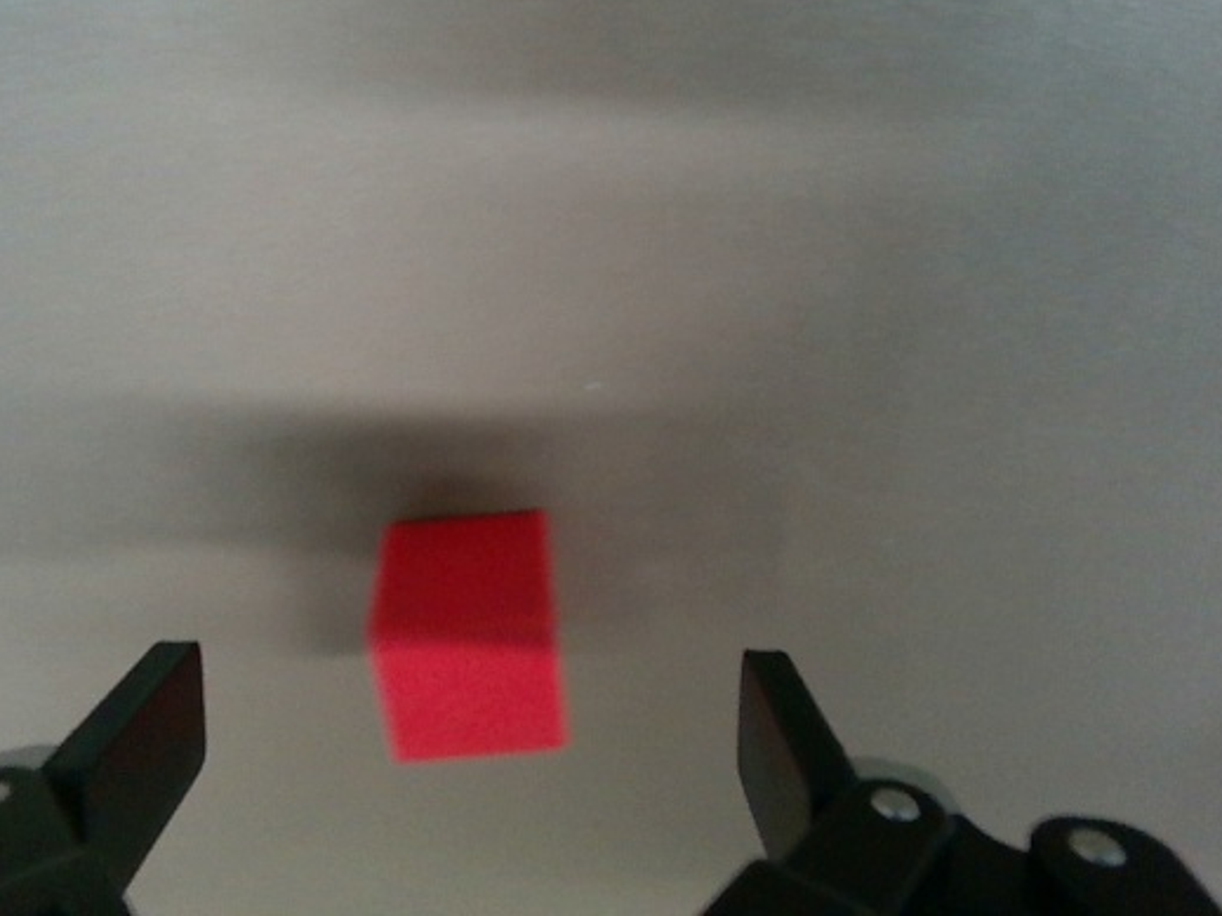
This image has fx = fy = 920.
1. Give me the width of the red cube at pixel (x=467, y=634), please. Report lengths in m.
0.034 m
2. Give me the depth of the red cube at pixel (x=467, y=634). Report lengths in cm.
16.5 cm
